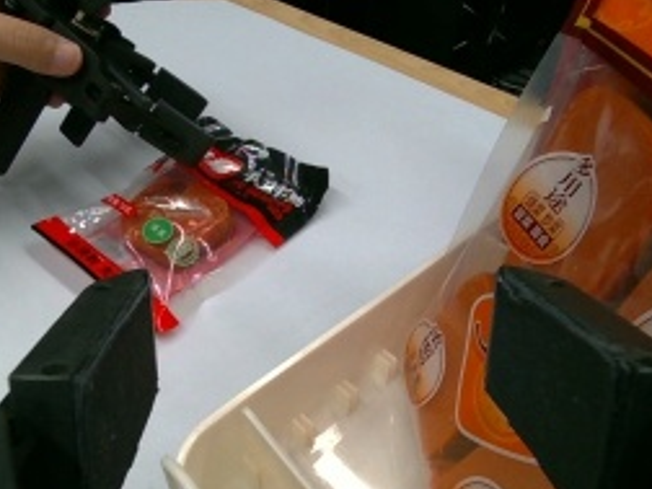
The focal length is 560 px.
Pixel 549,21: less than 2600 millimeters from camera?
Yes

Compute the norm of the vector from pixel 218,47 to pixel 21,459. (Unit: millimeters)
About 514 millimeters

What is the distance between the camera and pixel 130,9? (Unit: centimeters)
About 58.8 centimeters

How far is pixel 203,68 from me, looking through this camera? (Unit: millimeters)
About 492 millimeters

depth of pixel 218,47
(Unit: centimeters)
About 52.5 centimeters

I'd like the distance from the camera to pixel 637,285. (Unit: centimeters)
About 14.6 centimeters

